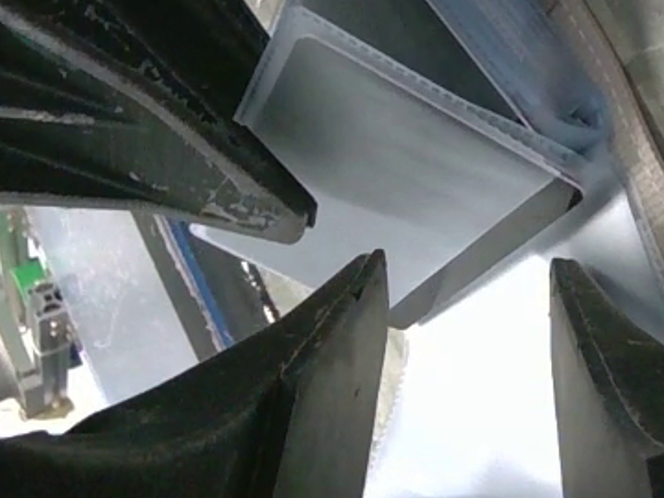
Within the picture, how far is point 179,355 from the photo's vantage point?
47.1cm

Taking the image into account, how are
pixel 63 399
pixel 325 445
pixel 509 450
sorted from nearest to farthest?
pixel 325 445 < pixel 509 450 < pixel 63 399

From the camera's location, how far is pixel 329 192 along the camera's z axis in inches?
6.22

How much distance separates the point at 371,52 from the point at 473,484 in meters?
0.12

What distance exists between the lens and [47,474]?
0.156ft

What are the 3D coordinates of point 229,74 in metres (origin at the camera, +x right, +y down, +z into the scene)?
(-0.017, -0.030, 0.142)

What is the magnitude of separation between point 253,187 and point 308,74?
0.02 meters

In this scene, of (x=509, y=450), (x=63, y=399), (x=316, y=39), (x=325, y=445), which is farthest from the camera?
(x=63, y=399)

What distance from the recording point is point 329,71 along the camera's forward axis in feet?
0.43

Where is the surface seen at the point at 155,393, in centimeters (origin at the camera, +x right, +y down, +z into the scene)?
(-1.8, 1.5, 9.1)

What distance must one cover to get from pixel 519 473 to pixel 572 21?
0.11 m

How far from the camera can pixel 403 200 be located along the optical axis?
0.15 metres

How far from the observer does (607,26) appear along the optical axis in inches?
5.08

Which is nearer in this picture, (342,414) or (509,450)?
(342,414)

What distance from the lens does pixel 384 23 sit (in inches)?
5.79

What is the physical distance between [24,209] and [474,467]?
74.0cm

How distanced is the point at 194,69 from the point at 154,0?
0.50 inches

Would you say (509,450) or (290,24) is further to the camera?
(509,450)

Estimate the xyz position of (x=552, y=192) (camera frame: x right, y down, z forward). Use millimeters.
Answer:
(39, -10, 139)

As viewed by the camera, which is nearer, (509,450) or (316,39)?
(316,39)

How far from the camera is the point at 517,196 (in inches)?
5.64

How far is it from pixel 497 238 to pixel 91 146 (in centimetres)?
7.5

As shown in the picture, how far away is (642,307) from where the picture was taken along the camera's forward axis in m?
0.14
